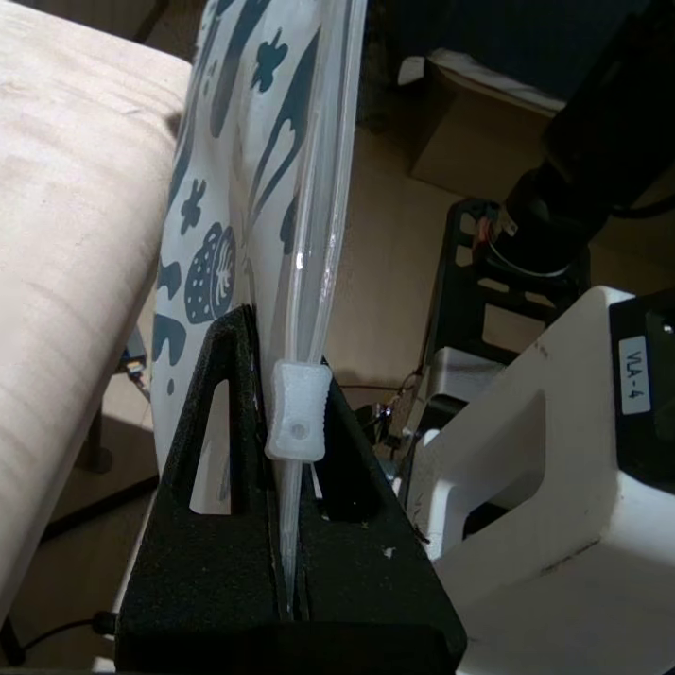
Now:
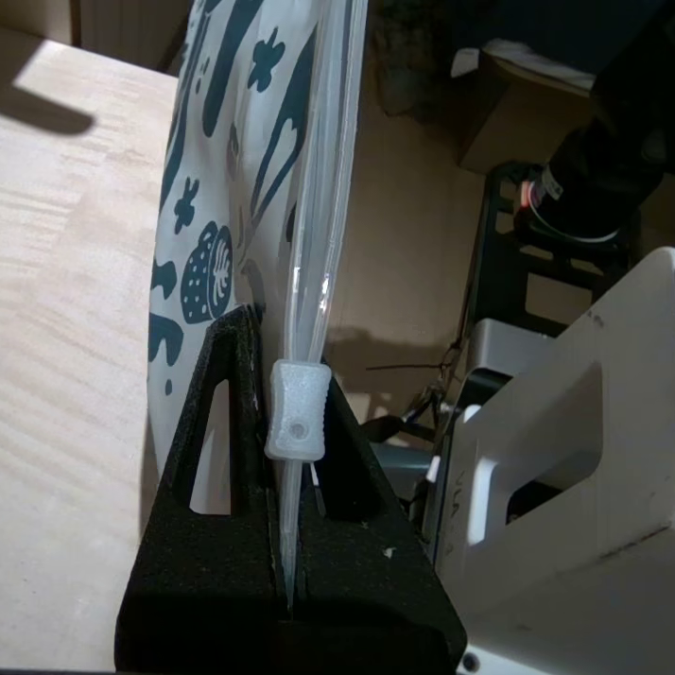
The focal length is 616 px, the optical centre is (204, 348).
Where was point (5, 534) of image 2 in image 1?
out of view
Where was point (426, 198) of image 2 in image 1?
[376, 205]
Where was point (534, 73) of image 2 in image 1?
[477, 83]
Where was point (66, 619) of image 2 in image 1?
out of view
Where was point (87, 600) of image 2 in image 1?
out of view
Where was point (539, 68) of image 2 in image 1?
[482, 79]
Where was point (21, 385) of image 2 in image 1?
out of view
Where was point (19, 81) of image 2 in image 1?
out of view
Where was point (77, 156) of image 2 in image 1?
out of view
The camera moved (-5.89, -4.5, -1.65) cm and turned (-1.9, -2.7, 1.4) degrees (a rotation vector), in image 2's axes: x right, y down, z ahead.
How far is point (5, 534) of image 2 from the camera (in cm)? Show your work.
Match in image 1: out of view, so can't triangulate
Depth ≈ 25.9 cm
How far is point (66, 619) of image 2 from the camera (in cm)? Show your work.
Match in image 1: out of view, so can't triangulate
Depth ≈ 24.6 cm
